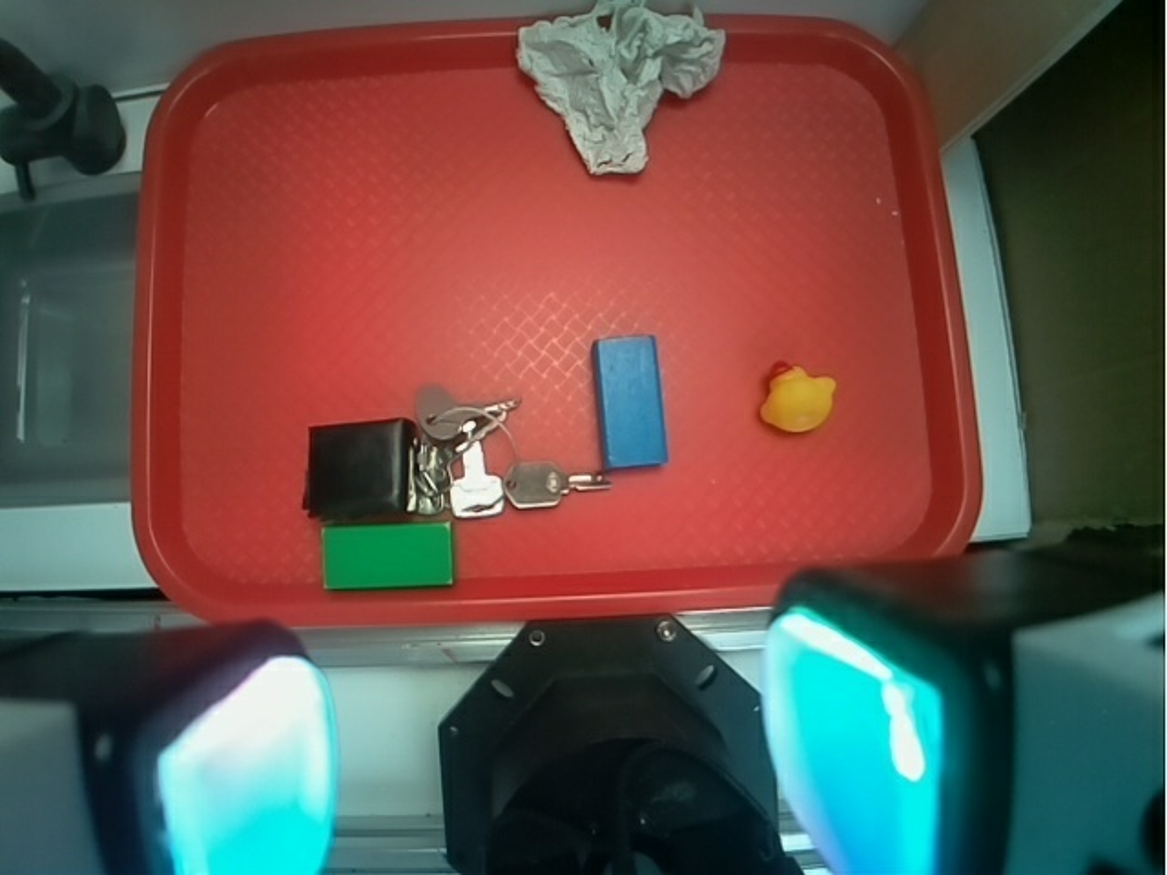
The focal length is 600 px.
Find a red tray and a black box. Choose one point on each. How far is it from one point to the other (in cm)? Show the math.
Red tray: at (365, 203), depth ≈ 30.5 cm
Black box: at (361, 465), depth ≈ 27.5 cm
Offset across the image ≈ 13.4 cm
Depth offset = 30.5 - 27.5 = 3.0 cm
Total distance = √(offset across the image² + depth offset²) = √(13.4² + 3.0²) = 13.7 cm
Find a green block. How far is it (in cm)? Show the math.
Position in the image: (385, 555)
Edge pixels: (323, 559), (453, 553)
Size in the image = √((453 - 323)² + (559 - 553)²) = 130 px
Physical size ≈ 6.1 cm
Distance from the camera = focal length × physical size / size in the image = 600 × 6.1 / 130 = 28.2 cm
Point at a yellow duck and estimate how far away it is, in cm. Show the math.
Position in the image: (801, 396)
Edge pixels: (766, 391), (830, 412)
Size in the image = √((830 - 766)² + (412 - 391)²) = 67 px
Physical size ≈ 3.1 cm
Distance from the camera = focal length × physical size / size in the image = 600 × 3.1 / 67 = 27.8 cm
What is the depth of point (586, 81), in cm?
29.9
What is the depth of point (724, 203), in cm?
30.8
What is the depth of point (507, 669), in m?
0.268
